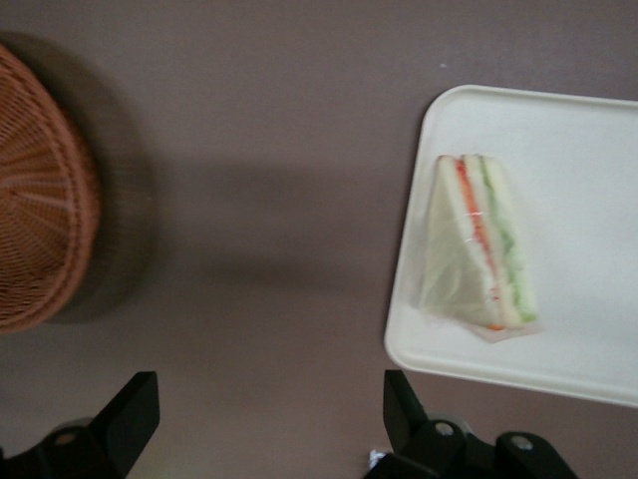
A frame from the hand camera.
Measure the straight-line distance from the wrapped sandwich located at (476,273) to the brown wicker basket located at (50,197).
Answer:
41.2 cm
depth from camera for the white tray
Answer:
32.3 cm
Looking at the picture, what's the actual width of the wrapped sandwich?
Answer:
8.1 cm
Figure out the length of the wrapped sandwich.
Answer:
15.5 cm
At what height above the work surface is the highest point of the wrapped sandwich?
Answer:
2.7 cm
